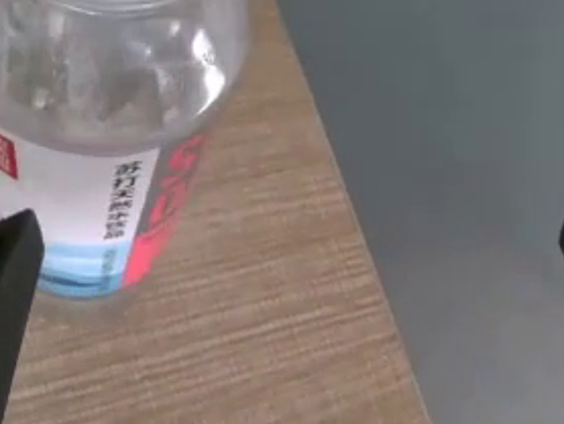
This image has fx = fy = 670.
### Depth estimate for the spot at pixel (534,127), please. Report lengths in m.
1.40 m

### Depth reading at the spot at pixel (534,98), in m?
1.44 m

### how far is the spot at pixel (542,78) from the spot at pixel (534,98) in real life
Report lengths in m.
0.06 m

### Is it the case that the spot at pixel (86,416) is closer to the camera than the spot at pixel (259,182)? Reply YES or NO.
YES

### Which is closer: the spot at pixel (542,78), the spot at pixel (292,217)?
The spot at pixel (292,217)

